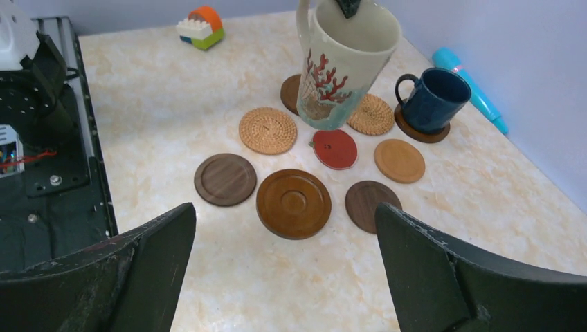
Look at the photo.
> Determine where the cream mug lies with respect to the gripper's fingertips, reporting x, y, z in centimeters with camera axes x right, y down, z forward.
(4.9, -11.9, 14.8)
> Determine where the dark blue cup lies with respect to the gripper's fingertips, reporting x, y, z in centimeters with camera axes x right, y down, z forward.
(24.1, -12.8, 35.2)
